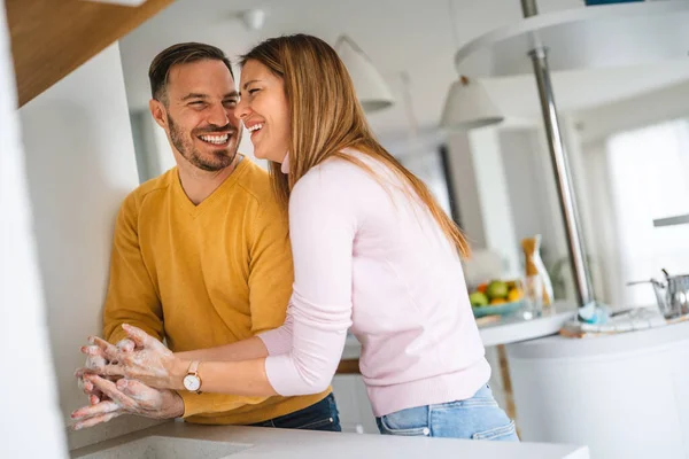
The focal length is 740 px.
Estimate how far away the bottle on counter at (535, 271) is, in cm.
287.9
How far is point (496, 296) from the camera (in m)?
3.125
